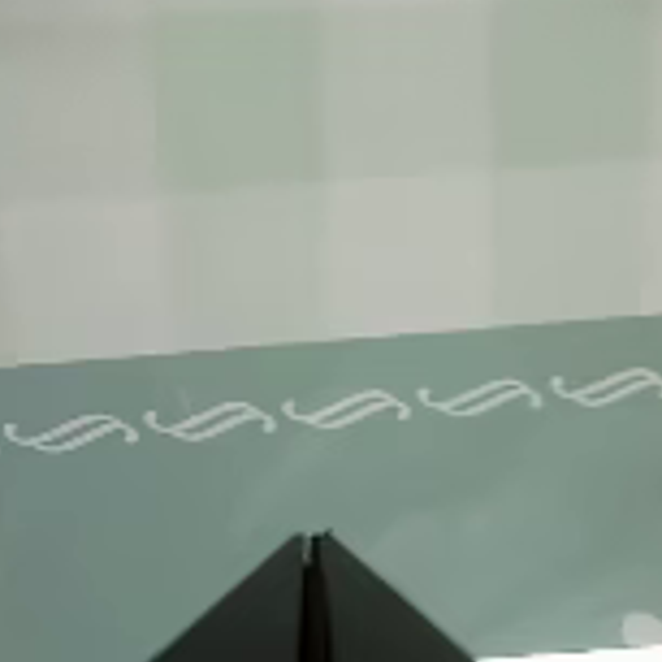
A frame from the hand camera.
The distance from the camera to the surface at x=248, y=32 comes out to 247 millimetres.
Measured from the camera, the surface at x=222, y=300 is 261 millimetres away.
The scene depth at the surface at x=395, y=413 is 276 millimetres.
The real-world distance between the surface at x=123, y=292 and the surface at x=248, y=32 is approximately 73 millimetres.
